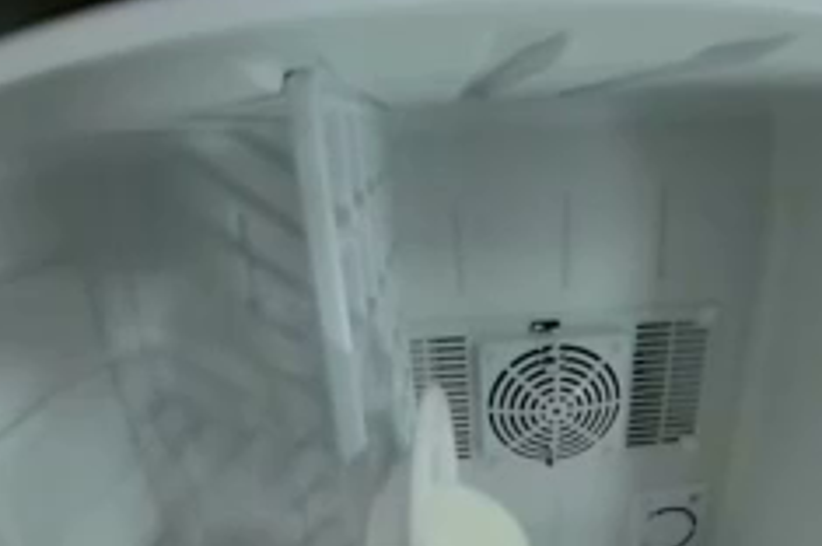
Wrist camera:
**Question:** teleop here, will the round fan grille at <554, 397> fit between the pads at 20 centimeters open? (Y/N)
**Answer:** Y

**Question:** Find the depth of the round fan grille at <554, 397>. Round it. Tell me briefly.
**Answer:** Somewhere near 30 centimeters.

